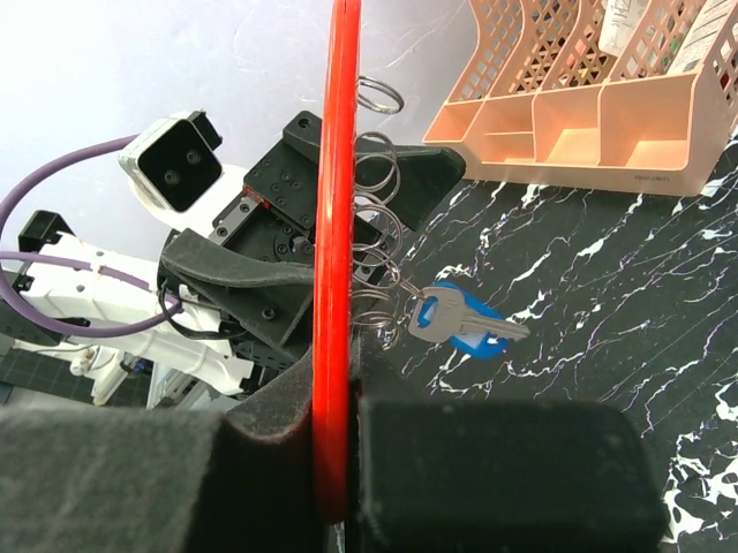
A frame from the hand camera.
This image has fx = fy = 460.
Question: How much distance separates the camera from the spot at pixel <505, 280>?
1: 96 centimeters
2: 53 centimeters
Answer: 2

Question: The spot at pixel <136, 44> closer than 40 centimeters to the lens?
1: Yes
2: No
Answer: 2

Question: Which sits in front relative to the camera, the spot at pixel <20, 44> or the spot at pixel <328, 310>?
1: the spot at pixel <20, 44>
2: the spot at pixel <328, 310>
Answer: 2

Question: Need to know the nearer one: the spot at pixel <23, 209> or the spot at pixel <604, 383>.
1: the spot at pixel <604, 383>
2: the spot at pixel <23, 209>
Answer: 1

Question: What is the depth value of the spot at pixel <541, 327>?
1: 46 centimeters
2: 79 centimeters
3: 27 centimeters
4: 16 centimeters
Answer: 1

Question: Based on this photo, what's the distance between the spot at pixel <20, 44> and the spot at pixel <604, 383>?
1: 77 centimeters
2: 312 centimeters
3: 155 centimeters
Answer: 1

